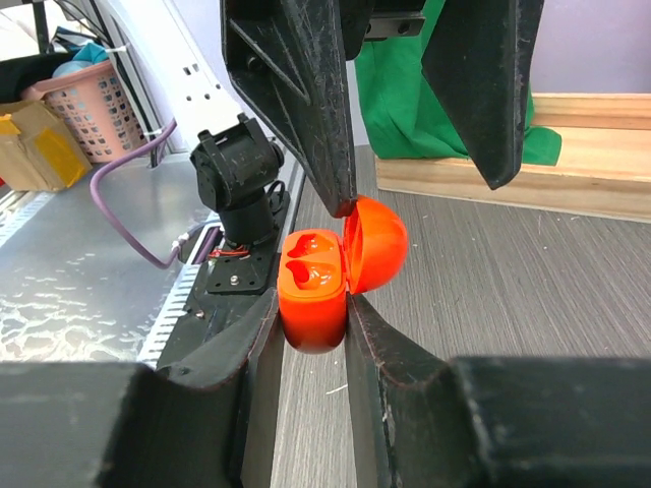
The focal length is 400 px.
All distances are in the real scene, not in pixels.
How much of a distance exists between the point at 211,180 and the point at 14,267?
367 mm

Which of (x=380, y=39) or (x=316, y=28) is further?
(x=380, y=39)

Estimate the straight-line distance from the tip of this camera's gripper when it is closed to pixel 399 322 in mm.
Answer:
249

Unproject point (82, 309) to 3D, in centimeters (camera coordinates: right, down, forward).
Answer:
(-27.8, 7.2, 46.5)

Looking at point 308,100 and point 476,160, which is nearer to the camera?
point 308,100

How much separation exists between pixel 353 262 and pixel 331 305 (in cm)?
1.6

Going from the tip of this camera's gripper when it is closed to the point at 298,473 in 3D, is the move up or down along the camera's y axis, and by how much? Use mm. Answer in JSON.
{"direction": "down", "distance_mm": 147}

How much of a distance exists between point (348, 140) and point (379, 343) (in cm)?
6.3

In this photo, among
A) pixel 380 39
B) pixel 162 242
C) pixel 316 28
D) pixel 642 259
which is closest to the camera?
pixel 316 28

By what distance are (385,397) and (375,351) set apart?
0.100 feet

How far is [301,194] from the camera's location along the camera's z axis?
592 mm

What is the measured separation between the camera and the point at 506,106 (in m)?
0.140

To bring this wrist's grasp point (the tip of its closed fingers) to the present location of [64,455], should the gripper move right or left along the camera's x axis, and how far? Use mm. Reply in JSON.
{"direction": "left", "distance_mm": 17}

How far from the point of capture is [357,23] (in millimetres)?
161

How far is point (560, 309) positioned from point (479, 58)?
0.296 m

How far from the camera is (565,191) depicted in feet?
1.461

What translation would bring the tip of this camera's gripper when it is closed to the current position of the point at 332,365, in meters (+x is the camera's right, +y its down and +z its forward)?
(0.013, 0.087, 0.207)

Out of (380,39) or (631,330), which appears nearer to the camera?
(380,39)

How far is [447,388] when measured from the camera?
3.9 cm

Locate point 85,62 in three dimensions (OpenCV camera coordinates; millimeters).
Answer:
(-408, -324, 689)

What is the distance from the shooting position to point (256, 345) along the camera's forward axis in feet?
0.299

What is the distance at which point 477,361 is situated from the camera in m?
0.034

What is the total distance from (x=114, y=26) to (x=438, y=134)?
53.8 cm

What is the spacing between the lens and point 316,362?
1.186ft

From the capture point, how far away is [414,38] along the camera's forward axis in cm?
43.2

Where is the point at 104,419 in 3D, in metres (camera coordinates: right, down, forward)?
(-0.018, 0.014, 0.032)

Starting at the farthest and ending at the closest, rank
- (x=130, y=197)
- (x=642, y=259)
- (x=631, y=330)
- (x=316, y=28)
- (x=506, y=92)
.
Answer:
1. (x=130, y=197)
2. (x=642, y=259)
3. (x=631, y=330)
4. (x=506, y=92)
5. (x=316, y=28)
